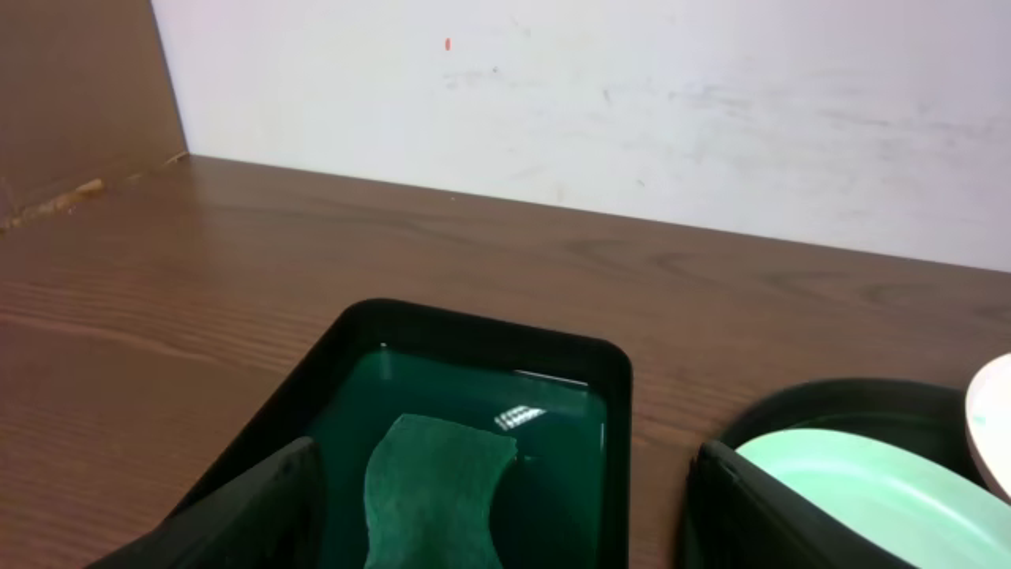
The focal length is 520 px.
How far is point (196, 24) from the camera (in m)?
0.581
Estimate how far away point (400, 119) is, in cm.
59.5
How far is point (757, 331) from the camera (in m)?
0.425
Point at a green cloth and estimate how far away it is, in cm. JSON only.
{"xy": [435, 484], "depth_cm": 24.8}
